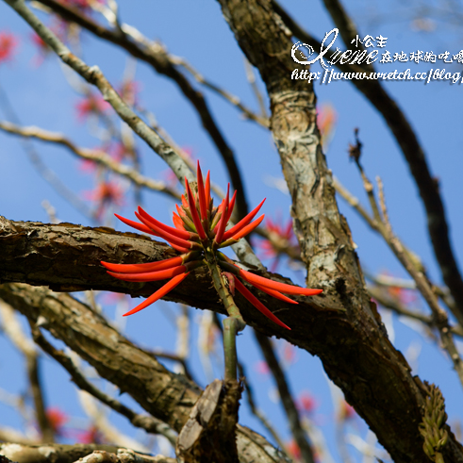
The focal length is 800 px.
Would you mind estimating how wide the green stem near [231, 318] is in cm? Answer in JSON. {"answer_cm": 1.1}
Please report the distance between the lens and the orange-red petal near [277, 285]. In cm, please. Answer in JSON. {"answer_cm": 49.6}
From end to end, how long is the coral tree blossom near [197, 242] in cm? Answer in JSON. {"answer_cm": 13.3}
